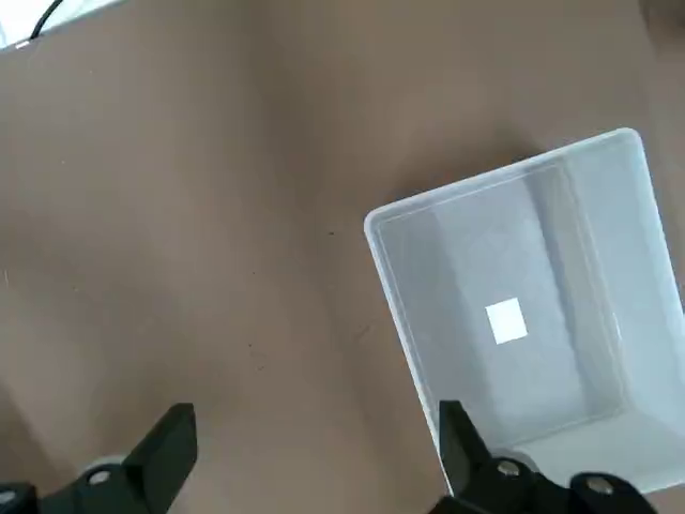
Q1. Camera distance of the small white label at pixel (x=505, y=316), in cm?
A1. 45.6cm

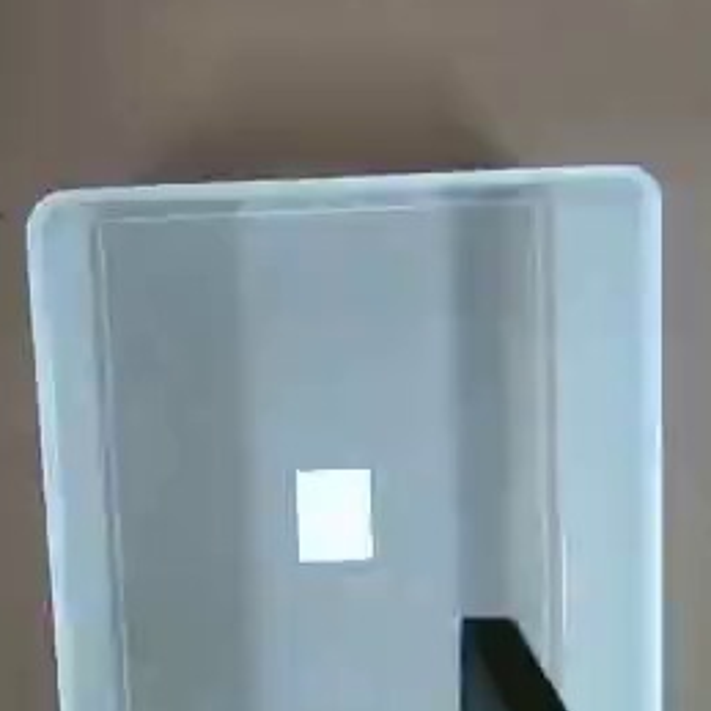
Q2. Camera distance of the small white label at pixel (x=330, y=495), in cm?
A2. 51.0cm

